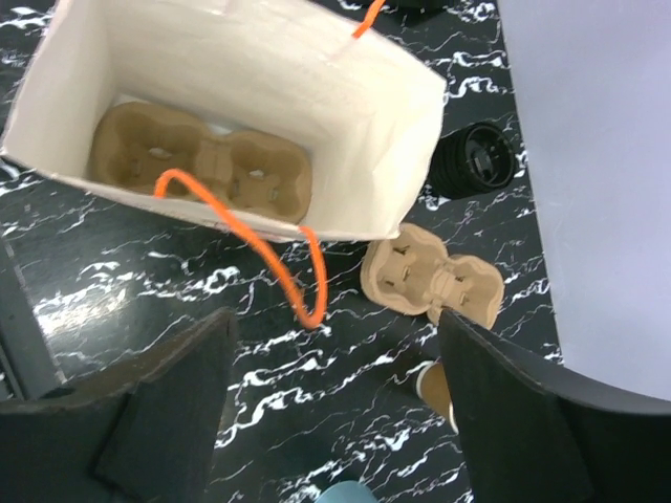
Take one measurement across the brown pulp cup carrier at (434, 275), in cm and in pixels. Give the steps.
Actual size ≈ 9.0 cm
Edges: (419, 313), (445, 249)
Apparent size = √((445 − 419)² + (313 − 249)²) = 69 px
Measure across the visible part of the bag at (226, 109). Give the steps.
Actual size ≈ 22.5 cm
Edges: (22, 84), (439, 135)
Apparent size = √((439 − 22)² + (135 − 84)²) = 420 px
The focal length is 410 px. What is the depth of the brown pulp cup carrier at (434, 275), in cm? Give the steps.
Distance from the camera = focal length × actual size ÷ apparent size = 410 × 9.0 ÷ 69 = 53.5 cm
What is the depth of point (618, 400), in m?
0.063
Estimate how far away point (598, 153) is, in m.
0.570
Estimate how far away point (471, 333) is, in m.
0.109
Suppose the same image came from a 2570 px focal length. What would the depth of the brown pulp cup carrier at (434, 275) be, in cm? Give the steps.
Distance from the camera = focal length × actual size ÷ apparent size = 2570 × 9.0 ÷ 69 = 335.2 cm
